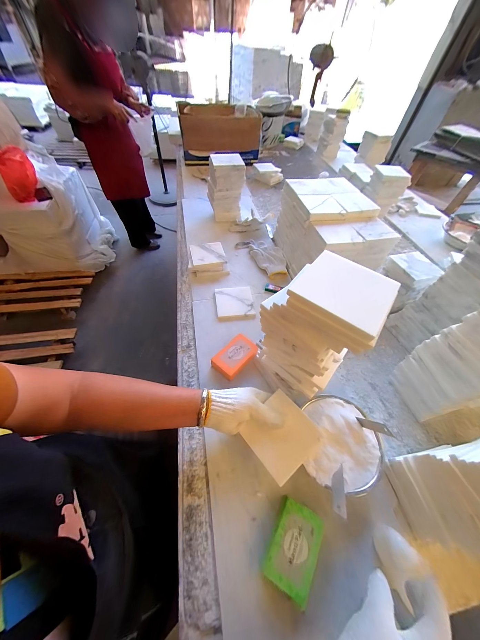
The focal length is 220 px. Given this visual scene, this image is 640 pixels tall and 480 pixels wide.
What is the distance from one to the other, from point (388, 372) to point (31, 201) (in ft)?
6.579

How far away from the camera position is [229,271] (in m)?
0.688

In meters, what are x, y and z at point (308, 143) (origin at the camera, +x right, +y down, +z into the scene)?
(0.530, -1.356, 1.693)

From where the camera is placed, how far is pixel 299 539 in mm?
309

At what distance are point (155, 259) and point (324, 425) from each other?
7.149 feet

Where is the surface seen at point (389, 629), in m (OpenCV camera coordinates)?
(0.157, 0.327, 0.232)

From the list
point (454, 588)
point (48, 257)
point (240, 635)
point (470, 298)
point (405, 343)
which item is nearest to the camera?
point (240, 635)

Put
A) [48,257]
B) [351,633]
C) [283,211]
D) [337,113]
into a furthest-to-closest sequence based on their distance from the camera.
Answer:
[48,257], [337,113], [283,211], [351,633]

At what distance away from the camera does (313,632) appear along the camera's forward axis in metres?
0.277

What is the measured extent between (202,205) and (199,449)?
3.082ft

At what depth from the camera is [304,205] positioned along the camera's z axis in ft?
1.889

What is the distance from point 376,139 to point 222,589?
167.5cm

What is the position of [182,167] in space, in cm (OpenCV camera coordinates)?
(-31.2, -82.6, 118.8)

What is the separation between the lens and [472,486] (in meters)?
0.252

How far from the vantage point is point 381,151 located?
1.145 meters

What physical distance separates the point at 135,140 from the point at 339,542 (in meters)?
1.948

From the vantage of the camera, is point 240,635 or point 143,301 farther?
point 143,301

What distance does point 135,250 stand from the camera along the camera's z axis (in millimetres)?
2129

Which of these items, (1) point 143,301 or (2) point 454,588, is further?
(1) point 143,301

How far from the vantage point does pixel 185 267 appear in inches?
29.09

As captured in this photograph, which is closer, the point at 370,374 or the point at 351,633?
the point at 351,633

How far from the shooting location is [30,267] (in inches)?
64.05

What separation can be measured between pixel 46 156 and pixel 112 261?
1122 mm
